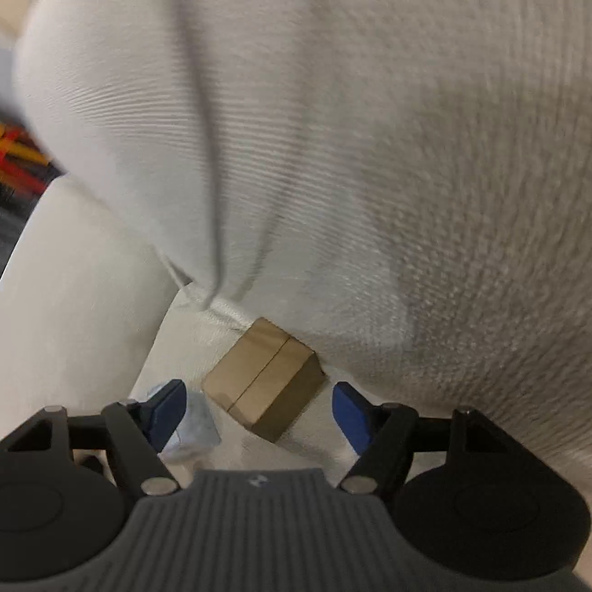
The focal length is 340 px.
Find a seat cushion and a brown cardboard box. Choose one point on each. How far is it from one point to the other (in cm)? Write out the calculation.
Seat cushion: pixel (82, 298), depth ≈ 37.9 cm
Brown cardboard box: pixel (269, 375), depth ≈ 23.0 cm
Offset in the image plane ≈ 23.7 cm
Depth offset = 37.9 - 23.0 = 14.9 cm
Straight-line distance = sqrt(offset in the image plane^2 + depth offset^2) = sqrt(23.7^2 + 14.9^2) = 28.0 cm
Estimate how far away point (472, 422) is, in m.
0.075
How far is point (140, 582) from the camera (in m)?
0.033
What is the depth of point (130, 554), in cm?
3.7
